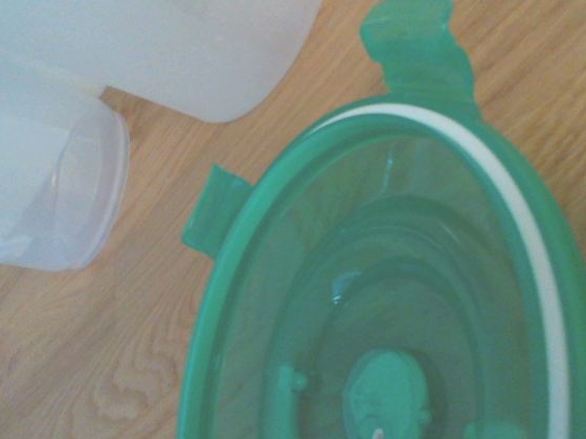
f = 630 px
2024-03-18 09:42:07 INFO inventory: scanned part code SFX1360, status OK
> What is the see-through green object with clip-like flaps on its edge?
A plastic container lid
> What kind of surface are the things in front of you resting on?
They are resting on a surface with a light brown wood grain.
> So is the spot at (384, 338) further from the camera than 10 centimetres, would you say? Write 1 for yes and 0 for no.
1
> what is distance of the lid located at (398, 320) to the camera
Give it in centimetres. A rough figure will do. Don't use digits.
Eighteen centimetres
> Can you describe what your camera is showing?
A green plastic lid with clips lies on a wood-grain surface, with cloudy, pale plastic containers partly in view at the upper left.
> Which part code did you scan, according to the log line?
The scanned part code was SFX1360.
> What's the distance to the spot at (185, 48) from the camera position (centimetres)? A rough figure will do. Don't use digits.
Twenty-four centimetres
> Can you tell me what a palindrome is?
A palindrome is a word or phrase that reads the same forwards and backwards, such as 'level'.
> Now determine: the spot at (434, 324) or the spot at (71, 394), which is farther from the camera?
The spot at (71, 394)
